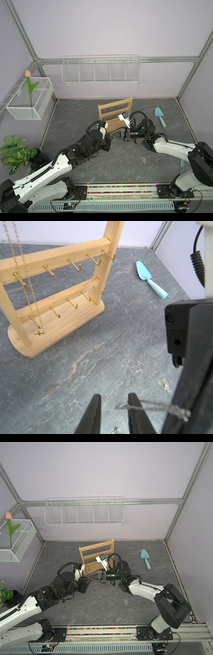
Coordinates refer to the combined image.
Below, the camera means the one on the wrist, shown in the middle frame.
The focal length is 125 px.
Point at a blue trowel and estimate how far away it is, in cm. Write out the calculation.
Location: (150, 280)
Opposite edges: (136, 264), (164, 298)
Span in the image = √((164 - 136)² + (298 - 264)²) = 44 px
Actual span ≈ 19.0 cm
Depth = focal length · actual span / span in the image = 125 · 19.0 / 44 = 54.0 cm
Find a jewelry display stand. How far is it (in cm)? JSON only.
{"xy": [56, 328], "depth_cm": 31.3}
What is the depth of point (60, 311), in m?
0.338
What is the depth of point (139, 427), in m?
0.064
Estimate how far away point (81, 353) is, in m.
0.317
